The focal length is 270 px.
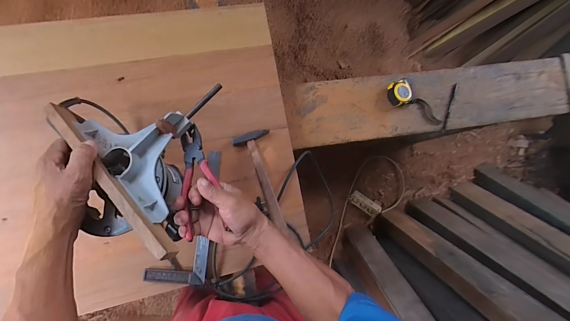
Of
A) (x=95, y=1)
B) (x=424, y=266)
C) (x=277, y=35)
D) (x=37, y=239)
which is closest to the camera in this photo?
(x=37, y=239)

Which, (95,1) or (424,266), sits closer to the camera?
(95,1)

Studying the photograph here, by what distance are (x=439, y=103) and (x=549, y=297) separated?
0.73 metres

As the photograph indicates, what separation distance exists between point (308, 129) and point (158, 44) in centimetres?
41.5

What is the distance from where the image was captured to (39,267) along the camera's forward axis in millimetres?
325

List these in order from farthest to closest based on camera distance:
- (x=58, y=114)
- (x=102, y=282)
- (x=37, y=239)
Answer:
(x=102, y=282) → (x=58, y=114) → (x=37, y=239)

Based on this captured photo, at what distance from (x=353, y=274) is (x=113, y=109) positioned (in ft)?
3.63

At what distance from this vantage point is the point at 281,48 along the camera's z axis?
3.130 ft

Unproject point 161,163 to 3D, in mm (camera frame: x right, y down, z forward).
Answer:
(-190, 5, 419)

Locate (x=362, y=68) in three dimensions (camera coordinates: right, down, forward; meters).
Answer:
(0.308, -0.362, 1.071)

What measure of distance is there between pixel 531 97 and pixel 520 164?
2.952 ft

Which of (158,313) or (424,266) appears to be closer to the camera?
(424,266)

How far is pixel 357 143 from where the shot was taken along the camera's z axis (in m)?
1.36

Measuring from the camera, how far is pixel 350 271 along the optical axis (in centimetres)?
122.7

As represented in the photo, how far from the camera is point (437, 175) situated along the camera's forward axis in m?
1.42

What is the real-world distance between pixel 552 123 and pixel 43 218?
68.24 inches

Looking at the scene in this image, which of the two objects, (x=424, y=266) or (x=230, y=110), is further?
(x=424, y=266)

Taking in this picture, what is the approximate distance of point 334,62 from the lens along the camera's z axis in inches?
40.37

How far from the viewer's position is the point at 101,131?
434mm

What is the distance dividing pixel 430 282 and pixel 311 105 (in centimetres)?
82.9

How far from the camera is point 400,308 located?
1.01 m

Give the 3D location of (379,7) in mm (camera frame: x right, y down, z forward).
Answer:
(374, -603, 1071)

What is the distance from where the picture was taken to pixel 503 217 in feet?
4.14
